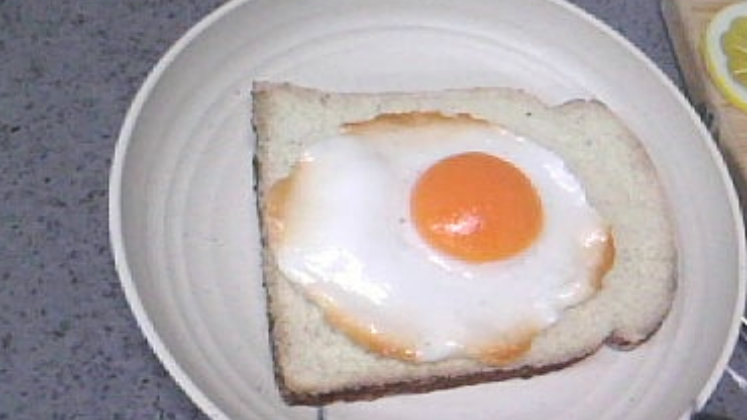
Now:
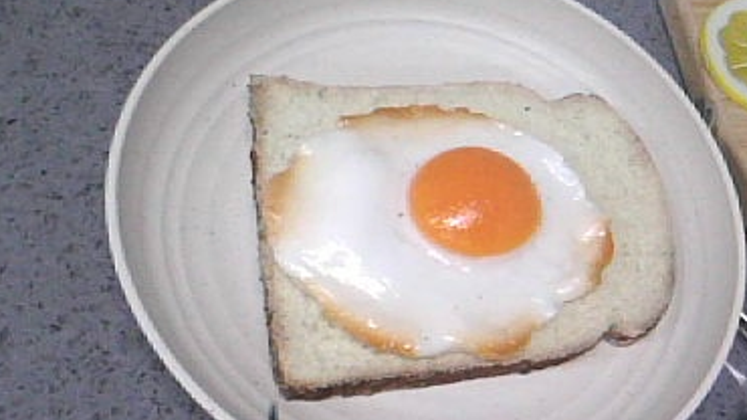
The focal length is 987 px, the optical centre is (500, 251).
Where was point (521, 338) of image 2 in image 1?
[523, 343]
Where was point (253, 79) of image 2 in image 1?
[256, 86]
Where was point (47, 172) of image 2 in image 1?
[50, 179]
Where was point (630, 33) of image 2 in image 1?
[632, 38]
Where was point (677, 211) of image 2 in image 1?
[678, 215]
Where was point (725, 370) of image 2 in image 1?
[727, 375]
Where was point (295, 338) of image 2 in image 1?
[297, 343]
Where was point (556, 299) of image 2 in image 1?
[558, 305]
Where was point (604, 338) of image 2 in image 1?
[606, 343]
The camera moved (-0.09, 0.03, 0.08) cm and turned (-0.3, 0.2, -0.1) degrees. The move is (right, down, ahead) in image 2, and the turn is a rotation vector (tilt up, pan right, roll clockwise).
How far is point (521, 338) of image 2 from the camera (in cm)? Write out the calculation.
Match in image 1: (523, 343)
Lens distortion: small
Corrected for the turn = (523, 343) rotated by (0.3, -0.2, 0.1) degrees = (519, 338)
Parallax in x = 519 − 521 = -2 px, too small to triangulate
Estimated depth ≈ 29.4 cm
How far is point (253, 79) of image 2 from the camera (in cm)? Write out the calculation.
Match in image 1: (256, 86)
Lens distortion: small
Corrected for the turn = (256, 86) rotated by (0.3, -0.2, 0.1) degrees = (252, 80)
Parallax in x = 252 − 253 = -1 px, too small to triangulate
Estimated depth ≈ 31.9 cm
